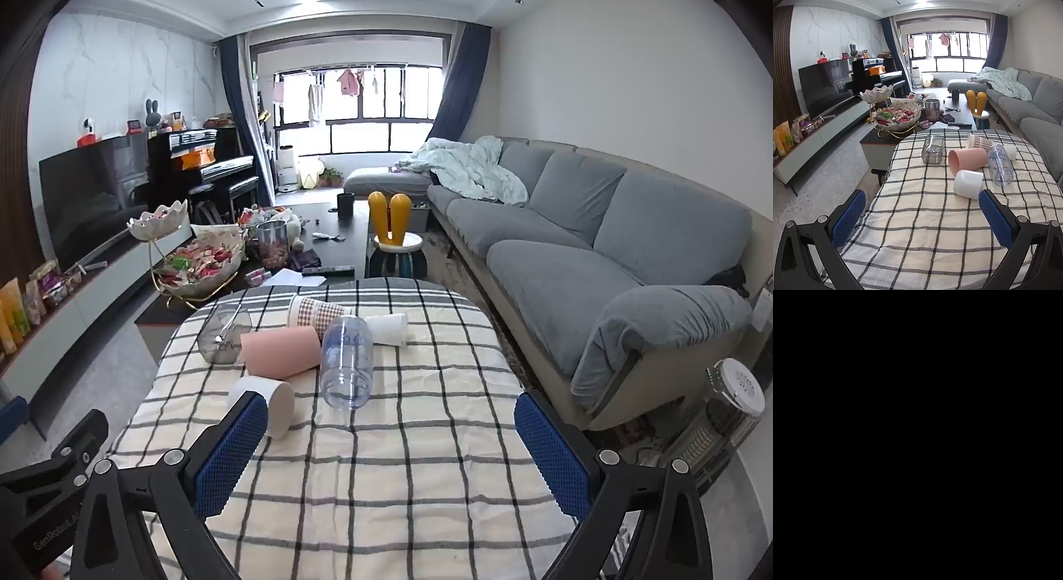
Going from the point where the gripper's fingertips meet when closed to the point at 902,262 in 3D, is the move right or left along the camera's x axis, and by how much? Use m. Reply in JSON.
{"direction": "left", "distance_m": 0.036}

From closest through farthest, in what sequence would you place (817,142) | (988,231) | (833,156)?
1. (988,231)
2. (817,142)
3. (833,156)

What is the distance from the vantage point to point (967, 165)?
0.350 metres

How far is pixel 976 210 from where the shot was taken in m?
0.278

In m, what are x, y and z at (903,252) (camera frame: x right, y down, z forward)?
(-0.032, 0.212, 0.211)

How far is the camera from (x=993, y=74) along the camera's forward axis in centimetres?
212.1

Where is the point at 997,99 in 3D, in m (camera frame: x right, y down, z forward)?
(1.094, -0.652, 1.610)

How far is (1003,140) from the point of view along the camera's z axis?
0.510 metres

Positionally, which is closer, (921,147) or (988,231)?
(988,231)

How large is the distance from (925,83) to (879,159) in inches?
169.80

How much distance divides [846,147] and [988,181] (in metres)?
1.642

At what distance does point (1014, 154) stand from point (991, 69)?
278.4 centimetres

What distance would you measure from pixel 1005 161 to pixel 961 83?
95.26 inches

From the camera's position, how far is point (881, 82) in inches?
88.63

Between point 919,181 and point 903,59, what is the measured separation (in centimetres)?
357.9

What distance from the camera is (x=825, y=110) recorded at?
1.554m

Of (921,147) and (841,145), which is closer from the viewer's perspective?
(921,147)

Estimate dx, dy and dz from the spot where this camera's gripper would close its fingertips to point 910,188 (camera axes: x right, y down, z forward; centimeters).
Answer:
(-2.5, 7.7, 23.0)

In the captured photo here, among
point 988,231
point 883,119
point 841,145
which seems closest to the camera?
point 988,231

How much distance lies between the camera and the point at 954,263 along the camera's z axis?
0.181 metres

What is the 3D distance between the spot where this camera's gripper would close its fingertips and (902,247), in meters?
0.194

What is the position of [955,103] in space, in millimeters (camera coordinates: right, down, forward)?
(372, -419, 1293)

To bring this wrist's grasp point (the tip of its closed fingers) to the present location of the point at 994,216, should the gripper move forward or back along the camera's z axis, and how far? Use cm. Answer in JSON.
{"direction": "back", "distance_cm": 5.5}

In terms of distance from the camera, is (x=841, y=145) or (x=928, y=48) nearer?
(x=841, y=145)

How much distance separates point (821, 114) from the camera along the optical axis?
1486mm

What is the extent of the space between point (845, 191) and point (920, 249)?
0.984 meters

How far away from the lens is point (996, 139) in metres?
0.513
